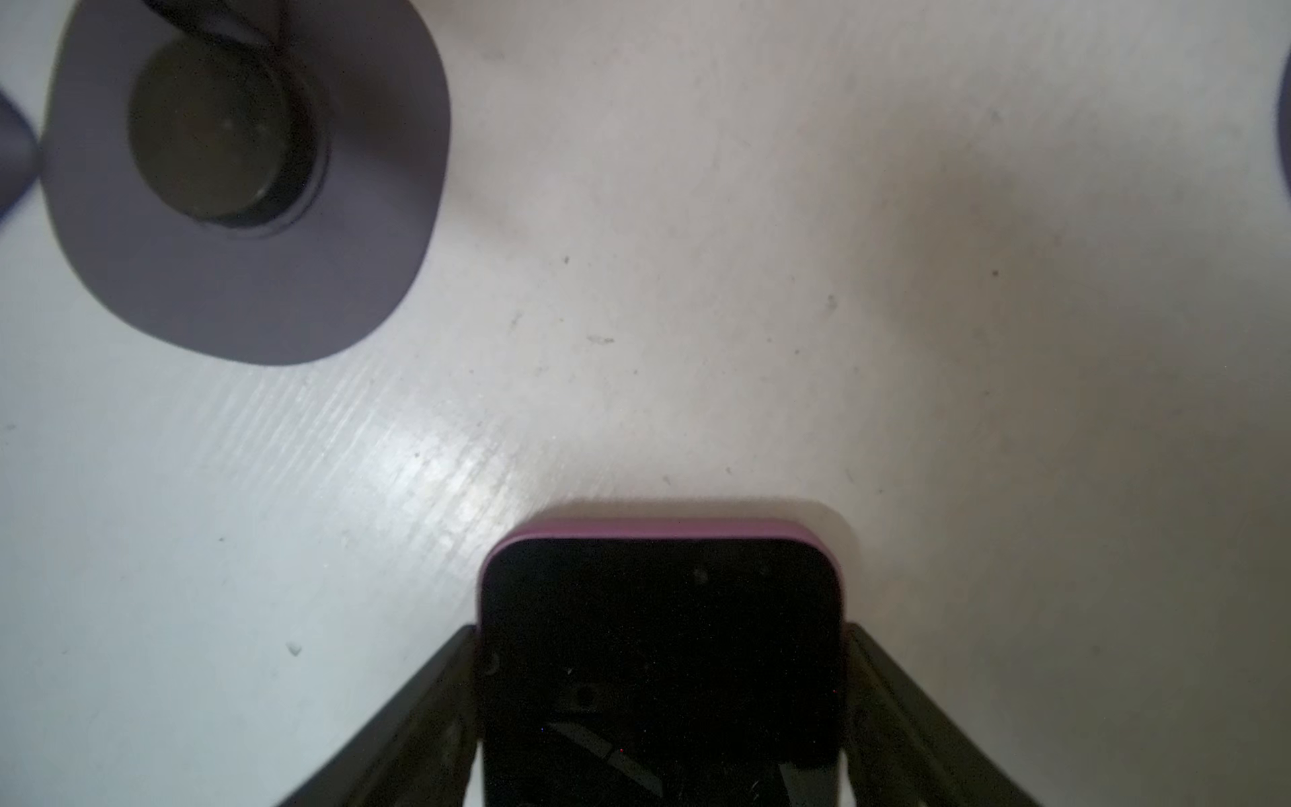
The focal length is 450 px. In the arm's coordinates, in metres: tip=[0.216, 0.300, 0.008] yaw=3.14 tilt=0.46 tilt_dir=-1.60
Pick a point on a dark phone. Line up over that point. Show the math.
Dark phone: at (657, 559)
Where the gripper would land: (655, 655)
Error right in the image ≈ 0.000 m
Error up in the image ≈ 0.023 m
Image right, in the arm's axes = (cos(yaw), sin(yaw)) = (cos(3.14), sin(3.14)) = (-1.000, 0.002)
Image up, in the arm's axes = (-sin(yaw), cos(yaw)) = (-0.002, -1.000)
Move = error right · image right + error up · image up = 0.000 · (-1.000, 0.002) + 0.023 · (-0.002, -1.000) = (0.000, -0.023) m
New position = tip + move = (0.216, 0.300) + (0.000, -0.023) = (0.216, 0.277) m
Distance to move = √(0.000² + (-0.023)²) = 0.023 m
Lined up before the move (within 0.02 m)? 0.023 ≥ 0.02, so no
